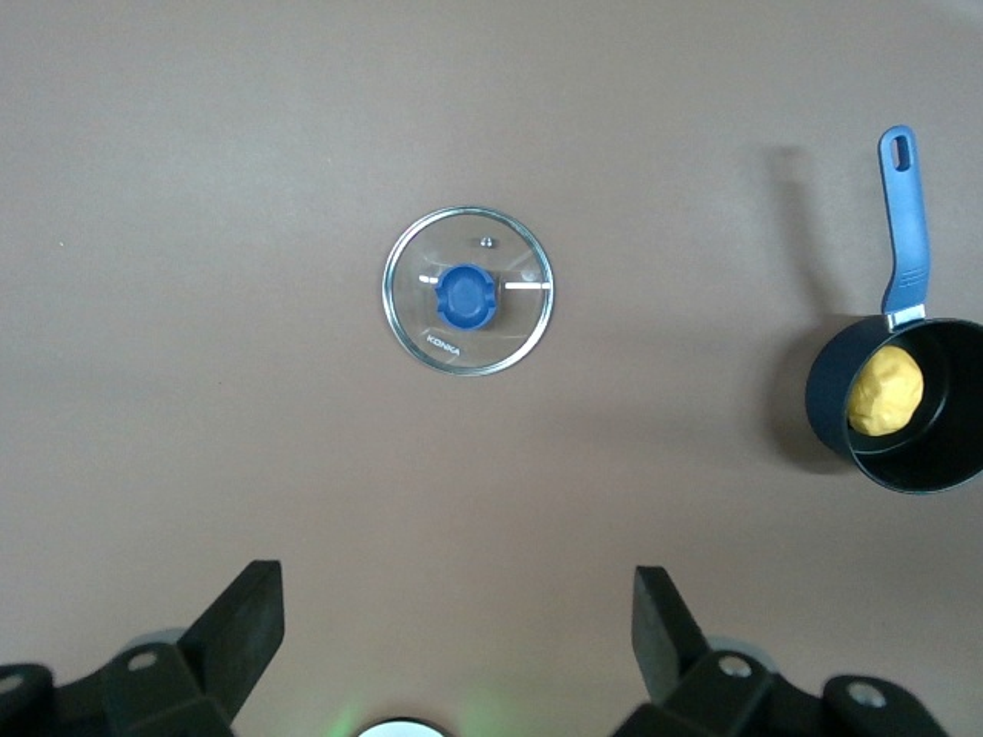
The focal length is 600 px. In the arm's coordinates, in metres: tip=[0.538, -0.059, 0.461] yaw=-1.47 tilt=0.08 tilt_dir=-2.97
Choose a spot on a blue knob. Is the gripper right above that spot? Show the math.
Blue knob: pixel (466, 287)
Spot straight below the gripper: (484, 359)
Offset right in the picture ≈ -0.014 m
Offset up in the picture ≈ 0.077 m
Picture right, in the arm's axes = (cos(yaw), sin(yaw)) = (cos(-1.47), sin(-1.47)) = (0.101, -0.995)
Picture up, in the arm's axes = (-sin(yaw), cos(yaw)) = (0.995, 0.101)
Move = offset right × picture right + offset up × picture up = -0.014 × (0.101, -0.995) + 0.077 × (0.995, 0.101) = (0.075, 0.022) m
Target = tip + move = (0.538, -0.059) + (0.075, 0.022) = (0.613, -0.037) m
Length of the move = √(0.075² + 0.022²) = 0.078 m
Lined up (within 0.02 m)? 0.078 ≥ 0.02, so no
